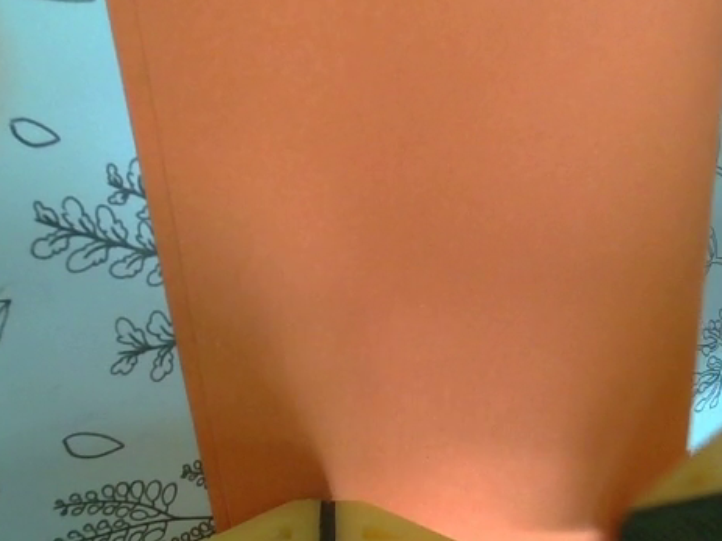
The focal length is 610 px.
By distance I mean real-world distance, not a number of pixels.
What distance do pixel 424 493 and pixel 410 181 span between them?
0.052 metres

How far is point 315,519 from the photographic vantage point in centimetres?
8.1

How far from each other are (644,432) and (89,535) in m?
0.118

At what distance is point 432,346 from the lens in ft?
0.312

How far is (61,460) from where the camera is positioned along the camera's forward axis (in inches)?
2.73

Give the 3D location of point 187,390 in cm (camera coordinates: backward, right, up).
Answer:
(-7.7, -2.3, -1.6)

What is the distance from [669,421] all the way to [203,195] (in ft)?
0.406

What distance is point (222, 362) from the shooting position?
7.9 cm

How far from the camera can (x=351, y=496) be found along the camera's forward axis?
93mm

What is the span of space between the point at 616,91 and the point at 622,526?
0.074 metres

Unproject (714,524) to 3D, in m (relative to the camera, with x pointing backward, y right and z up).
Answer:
(-0.099, 0.057, -0.041)

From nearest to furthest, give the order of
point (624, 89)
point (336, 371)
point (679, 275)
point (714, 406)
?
point (336, 371), point (624, 89), point (679, 275), point (714, 406)

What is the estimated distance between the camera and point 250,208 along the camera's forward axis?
77 mm

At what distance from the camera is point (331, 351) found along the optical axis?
0.086 m

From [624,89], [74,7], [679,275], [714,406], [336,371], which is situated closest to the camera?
[74,7]

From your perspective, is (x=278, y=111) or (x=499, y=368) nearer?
(x=278, y=111)

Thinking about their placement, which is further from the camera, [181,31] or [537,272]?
[537,272]

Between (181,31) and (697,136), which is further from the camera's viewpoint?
(697,136)

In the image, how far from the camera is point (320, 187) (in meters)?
0.081

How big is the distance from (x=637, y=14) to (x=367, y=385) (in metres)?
0.078

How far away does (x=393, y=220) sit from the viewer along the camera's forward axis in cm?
8.7

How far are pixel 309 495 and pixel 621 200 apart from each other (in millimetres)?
77

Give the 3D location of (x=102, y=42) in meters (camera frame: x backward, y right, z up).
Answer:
(-0.066, -0.028, 0.025)
